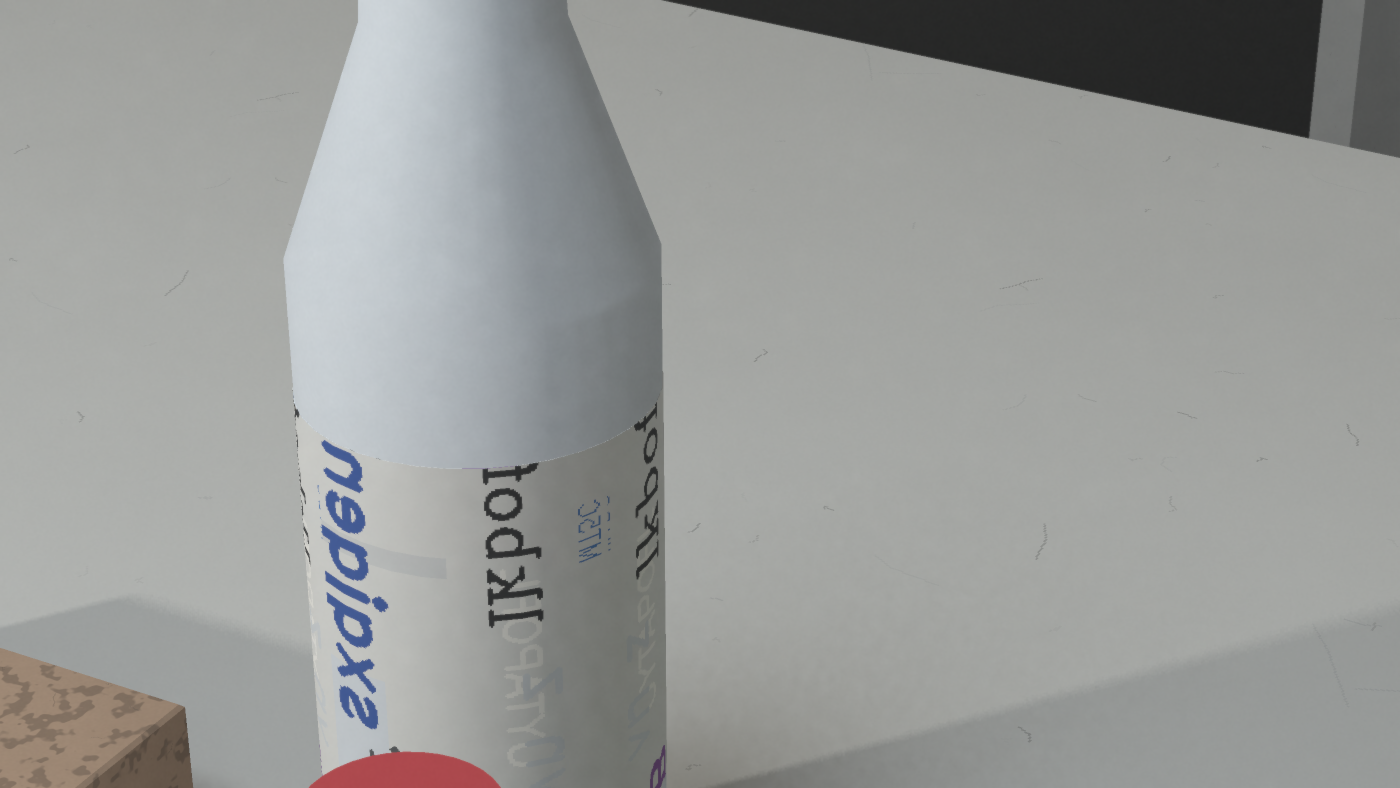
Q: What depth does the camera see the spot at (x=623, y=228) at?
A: 44.3 centimetres.
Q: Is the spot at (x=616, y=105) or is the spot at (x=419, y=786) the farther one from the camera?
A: The spot at (x=616, y=105).
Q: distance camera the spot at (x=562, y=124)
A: 43.3 centimetres.
